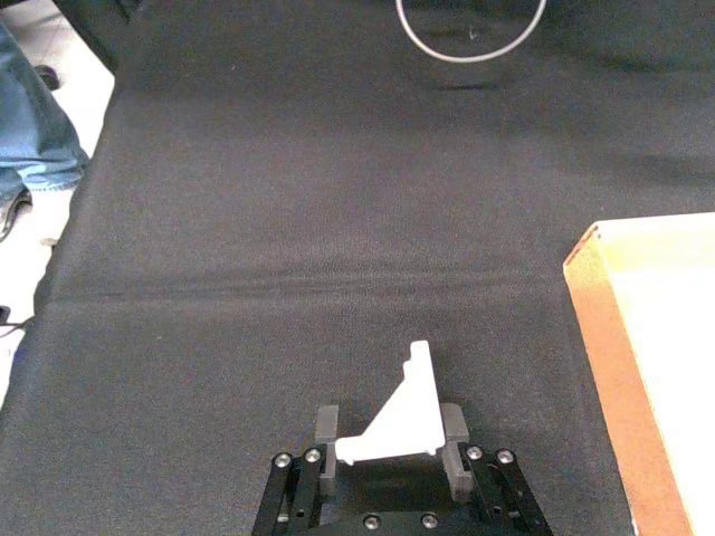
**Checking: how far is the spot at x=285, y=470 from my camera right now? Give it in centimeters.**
13.2

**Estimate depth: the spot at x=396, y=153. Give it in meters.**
0.259

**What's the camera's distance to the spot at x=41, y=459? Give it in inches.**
7.6

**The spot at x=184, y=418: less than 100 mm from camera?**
no

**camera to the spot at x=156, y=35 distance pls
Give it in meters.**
0.314

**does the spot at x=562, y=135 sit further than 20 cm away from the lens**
yes

